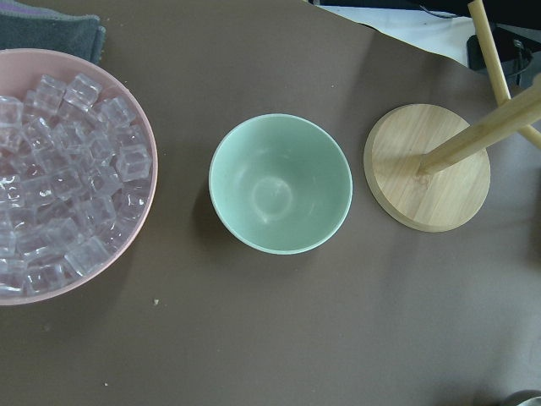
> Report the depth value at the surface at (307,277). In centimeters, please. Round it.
40 centimeters
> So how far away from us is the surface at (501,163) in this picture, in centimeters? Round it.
47 centimeters
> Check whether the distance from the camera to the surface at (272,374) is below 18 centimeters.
no
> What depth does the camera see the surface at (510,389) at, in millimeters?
406 millimeters
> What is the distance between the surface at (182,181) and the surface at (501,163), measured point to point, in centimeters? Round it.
37 centimeters
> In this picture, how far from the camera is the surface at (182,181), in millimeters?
403 millimeters
